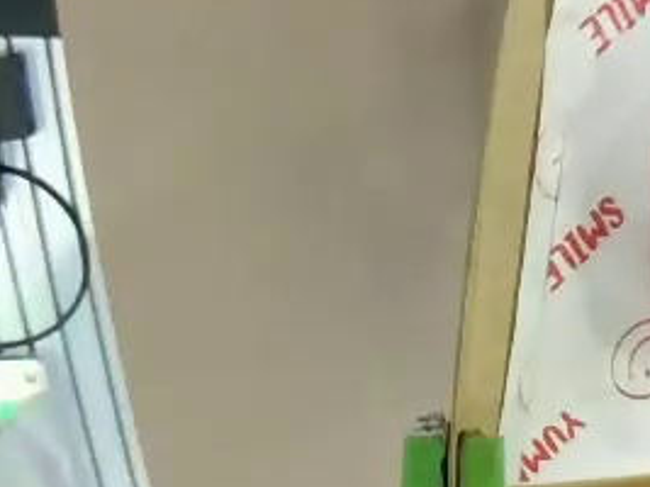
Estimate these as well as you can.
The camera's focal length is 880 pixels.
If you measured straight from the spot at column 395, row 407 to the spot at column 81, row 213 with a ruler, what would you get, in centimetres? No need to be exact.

27 cm.

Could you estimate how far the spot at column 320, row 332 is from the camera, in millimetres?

481 mm.

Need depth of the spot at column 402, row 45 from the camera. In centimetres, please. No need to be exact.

43 cm.

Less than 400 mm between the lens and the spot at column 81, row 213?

No.

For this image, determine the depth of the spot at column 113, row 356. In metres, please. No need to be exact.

0.65 m.

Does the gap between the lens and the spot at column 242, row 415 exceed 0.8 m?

No.

